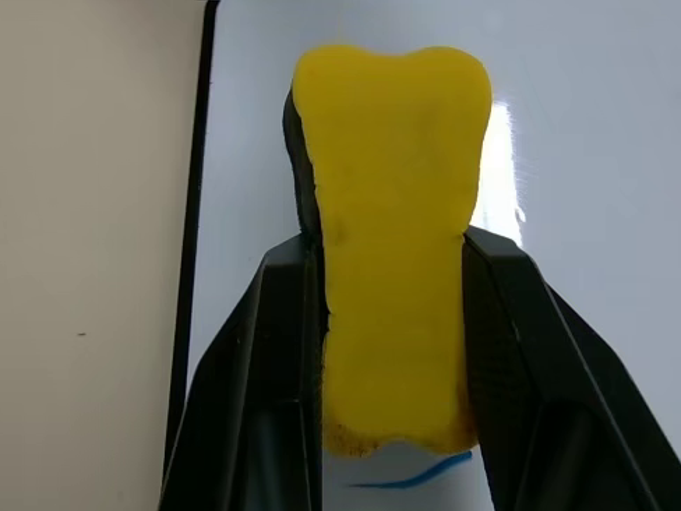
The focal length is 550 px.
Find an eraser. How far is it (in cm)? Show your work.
Pixel: (391, 229)
Endpoints: (380, 447), (390, 54)
Apparent size = √((390 − 380)² + (447 − 54)²) = 393 px
Actual size ≈ 6.5 cm
Depth = focal length × actual size / apparent size = 550 × 6.5 / 393 = 9.1 cm
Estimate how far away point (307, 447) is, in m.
0.06
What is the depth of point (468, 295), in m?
0.08
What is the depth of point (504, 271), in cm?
7.7
